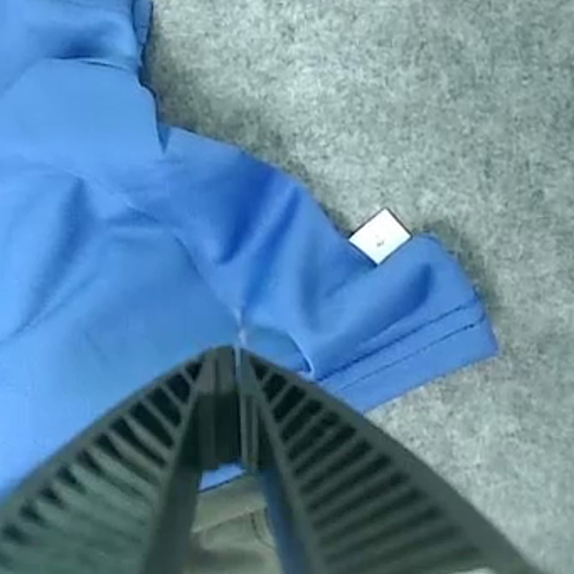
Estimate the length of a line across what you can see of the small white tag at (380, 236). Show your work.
Real size ≈ 1.6 cm
Endpoints: (363, 253), (398, 219)
Apparent size = √((398 - 363)² + (253 - 219)²) = 49 px
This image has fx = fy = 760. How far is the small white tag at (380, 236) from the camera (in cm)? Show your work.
Distance = focal length × real size / apparent size = 760 × 1.6 / 49 = 24.8 cm
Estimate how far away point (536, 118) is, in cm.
25.1
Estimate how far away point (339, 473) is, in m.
0.10
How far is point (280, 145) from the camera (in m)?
0.26
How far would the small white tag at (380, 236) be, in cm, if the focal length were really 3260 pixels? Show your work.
Distance = focal length × real size / apparent size = 3260 × 1.6 / 49 = 106.4 cm
